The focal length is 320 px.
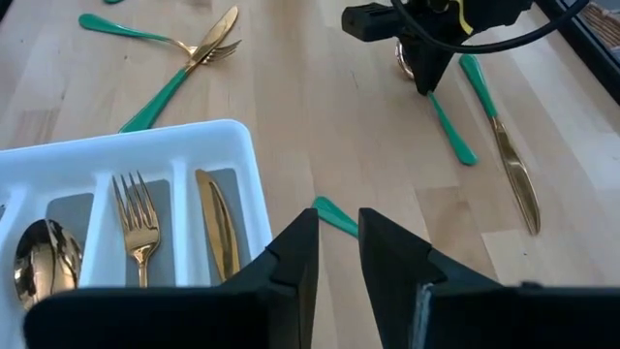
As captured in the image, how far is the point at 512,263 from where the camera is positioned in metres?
0.266

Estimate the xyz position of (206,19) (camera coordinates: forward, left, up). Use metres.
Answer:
(0.397, 0.130, 0.196)

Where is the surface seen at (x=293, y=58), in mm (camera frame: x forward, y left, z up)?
(372, 19, 137)

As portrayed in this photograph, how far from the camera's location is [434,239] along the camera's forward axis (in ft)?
0.888

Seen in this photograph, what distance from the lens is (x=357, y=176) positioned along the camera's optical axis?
0.975 ft

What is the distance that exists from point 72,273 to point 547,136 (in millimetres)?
455

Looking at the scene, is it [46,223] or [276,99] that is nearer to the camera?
[46,223]

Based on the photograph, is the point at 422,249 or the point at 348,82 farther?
the point at 348,82

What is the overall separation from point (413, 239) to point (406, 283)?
1.5 cm

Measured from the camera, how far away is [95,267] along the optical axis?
0.697ft

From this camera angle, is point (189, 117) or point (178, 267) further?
point (189, 117)

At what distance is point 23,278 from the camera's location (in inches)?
8.12

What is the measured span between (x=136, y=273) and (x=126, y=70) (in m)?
0.229

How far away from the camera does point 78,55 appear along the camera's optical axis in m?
0.348

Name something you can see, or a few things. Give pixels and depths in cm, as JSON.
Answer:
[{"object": "spoon", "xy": [34, 262], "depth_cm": 20.9}, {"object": "fork", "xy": [137, 228], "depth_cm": 24.6}, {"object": "knife", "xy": [218, 228], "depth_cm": 25.3}]

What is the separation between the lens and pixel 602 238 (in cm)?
28.4

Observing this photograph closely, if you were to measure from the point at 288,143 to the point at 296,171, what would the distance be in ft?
0.105

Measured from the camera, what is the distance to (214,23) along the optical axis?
39.6 centimetres
